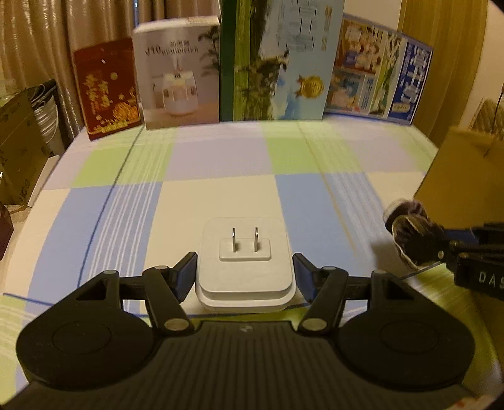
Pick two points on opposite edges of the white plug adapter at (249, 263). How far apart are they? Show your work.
Actual size ≈ 5.2 cm
Edges: (198, 260), (292, 266)
Apparent size = sqrt((292 - 198)^2 + (266 - 260)^2) = 94 px
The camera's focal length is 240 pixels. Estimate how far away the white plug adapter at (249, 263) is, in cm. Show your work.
Depth = focal length * actual size / apparent size = 240 * 5.2 / 94 = 13.3 cm
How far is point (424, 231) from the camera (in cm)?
14.7
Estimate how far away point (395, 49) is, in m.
0.341
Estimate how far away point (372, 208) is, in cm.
27.1
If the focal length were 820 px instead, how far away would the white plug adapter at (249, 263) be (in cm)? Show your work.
Depth = focal length * actual size / apparent size = 820 * 5.2 / 94 = 45.4 cm
